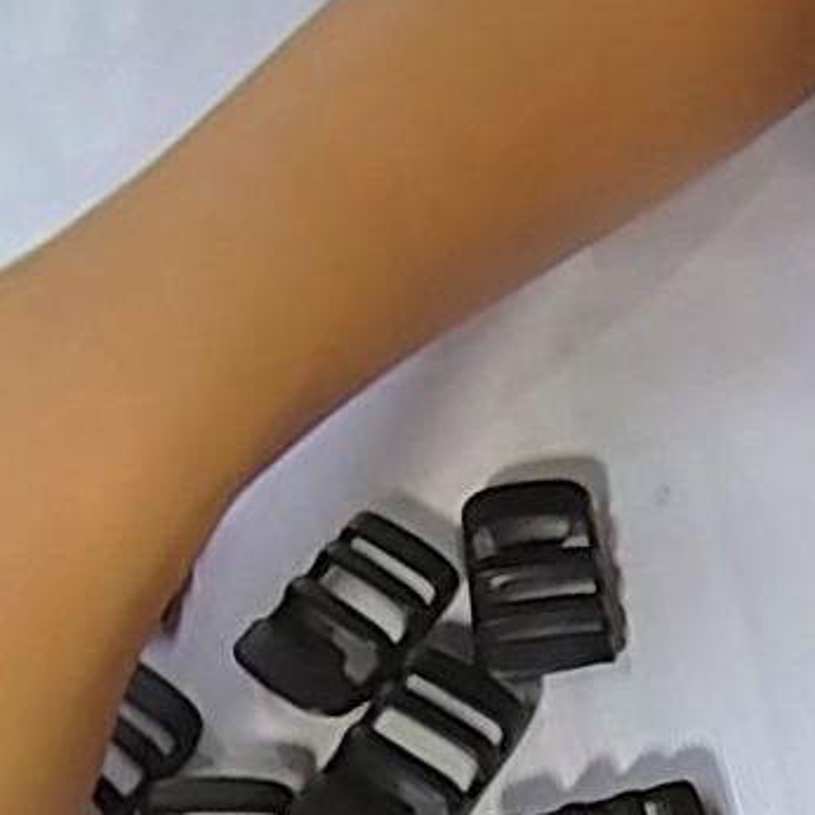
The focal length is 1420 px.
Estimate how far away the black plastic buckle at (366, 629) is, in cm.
25.5
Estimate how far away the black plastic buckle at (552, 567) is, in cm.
25.9
